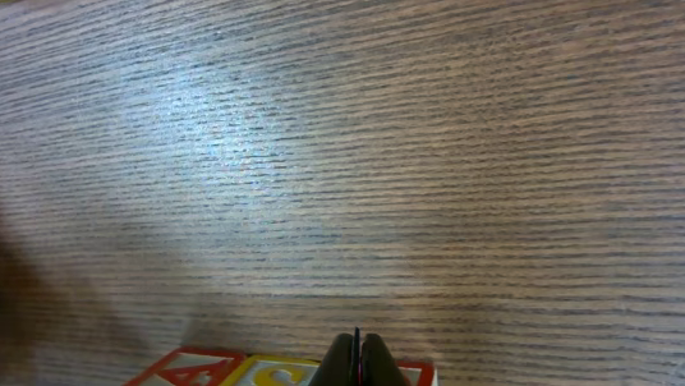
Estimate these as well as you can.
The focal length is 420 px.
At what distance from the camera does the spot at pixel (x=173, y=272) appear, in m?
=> 0.141m
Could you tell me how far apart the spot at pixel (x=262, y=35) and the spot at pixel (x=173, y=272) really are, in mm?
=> 82mm
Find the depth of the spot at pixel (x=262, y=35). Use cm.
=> 11.7cm
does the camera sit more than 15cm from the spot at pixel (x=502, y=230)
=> Nope
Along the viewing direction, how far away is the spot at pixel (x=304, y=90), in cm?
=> 11.6cm
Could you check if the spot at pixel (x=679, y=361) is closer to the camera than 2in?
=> Nope
